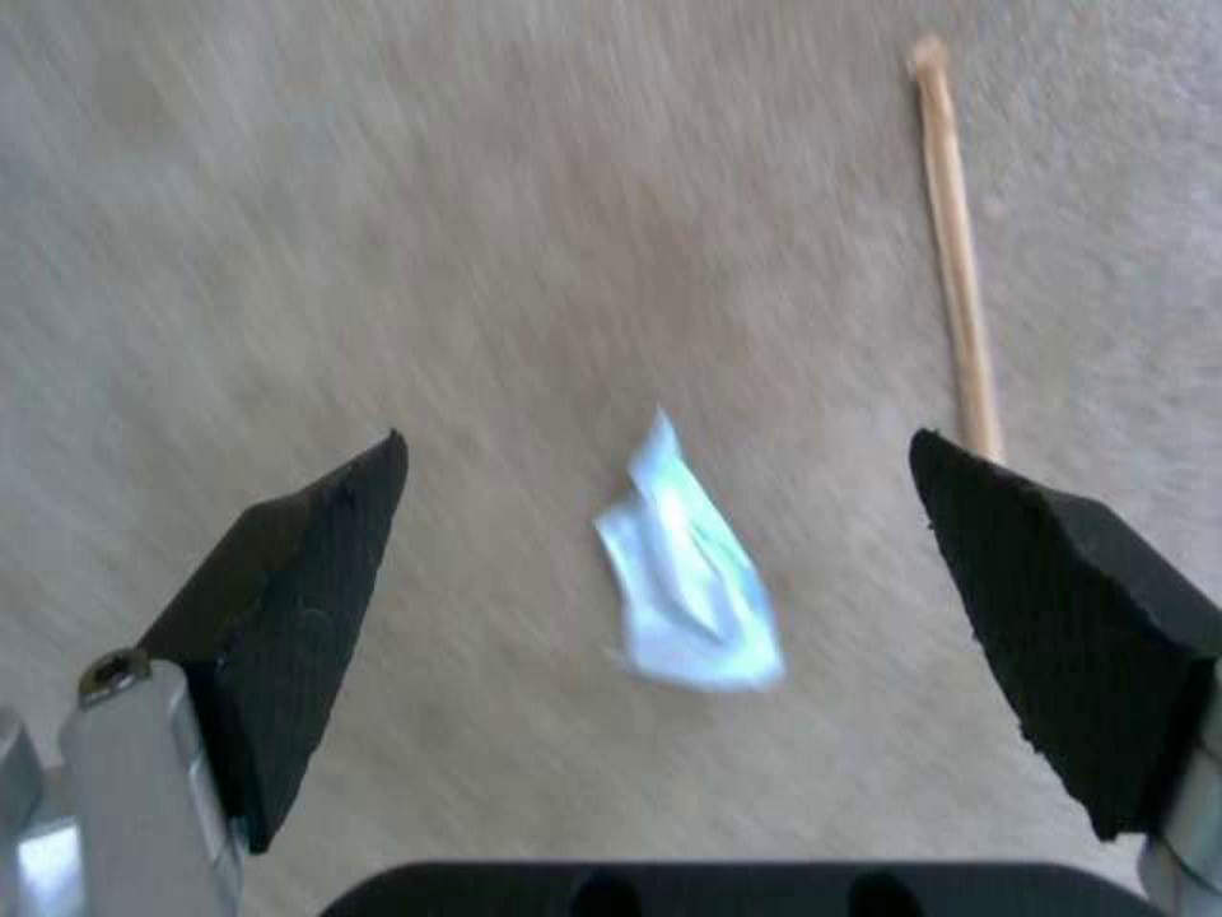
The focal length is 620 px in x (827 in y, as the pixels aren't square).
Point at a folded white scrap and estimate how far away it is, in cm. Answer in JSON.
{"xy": [689, 594], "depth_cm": 31.6}
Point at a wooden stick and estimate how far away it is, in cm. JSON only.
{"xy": [959, 255], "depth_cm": 33.3}
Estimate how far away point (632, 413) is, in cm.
31.6
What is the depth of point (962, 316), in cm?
33.2
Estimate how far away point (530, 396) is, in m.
0.31
